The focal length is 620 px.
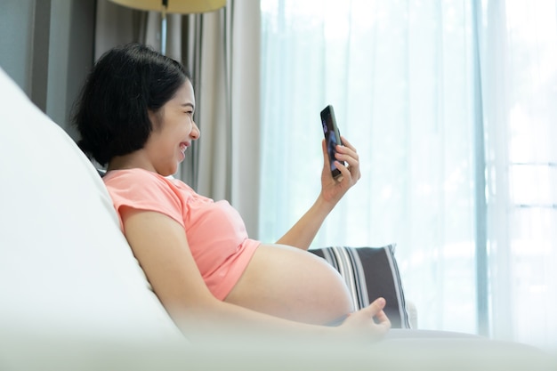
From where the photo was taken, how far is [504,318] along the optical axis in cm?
262

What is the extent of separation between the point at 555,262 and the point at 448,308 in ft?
1.59

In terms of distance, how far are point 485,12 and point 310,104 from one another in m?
0.88

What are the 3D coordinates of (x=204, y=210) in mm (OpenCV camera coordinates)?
(-116, 39, 967)

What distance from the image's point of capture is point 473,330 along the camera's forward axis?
2609 mm

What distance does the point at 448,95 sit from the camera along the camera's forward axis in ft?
9.18

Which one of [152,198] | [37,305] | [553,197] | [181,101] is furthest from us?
[553,197]

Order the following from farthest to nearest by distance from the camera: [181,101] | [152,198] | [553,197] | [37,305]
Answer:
[553,197] → [181,101] → [152,198] → [37,305]

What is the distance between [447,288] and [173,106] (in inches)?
77.3

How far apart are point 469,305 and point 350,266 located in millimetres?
1098

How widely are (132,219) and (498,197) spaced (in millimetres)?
2171

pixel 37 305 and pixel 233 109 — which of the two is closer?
pixel 37 305

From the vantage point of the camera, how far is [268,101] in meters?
2.88

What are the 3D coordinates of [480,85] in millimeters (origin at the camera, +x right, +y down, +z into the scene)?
(912, -449, 2795)

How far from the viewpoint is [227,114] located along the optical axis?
112 inches

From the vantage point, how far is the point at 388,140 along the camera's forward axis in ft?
9.22

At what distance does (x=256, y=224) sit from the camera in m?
2.75

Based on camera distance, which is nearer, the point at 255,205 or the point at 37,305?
the point at 37,305

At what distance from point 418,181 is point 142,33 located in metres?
1.45

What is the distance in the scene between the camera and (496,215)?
8.74 feet

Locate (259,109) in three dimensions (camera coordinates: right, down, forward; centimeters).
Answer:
(-9, -34, 283)

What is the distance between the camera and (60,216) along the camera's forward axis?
45cm

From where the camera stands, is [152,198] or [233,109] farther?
[233,109]
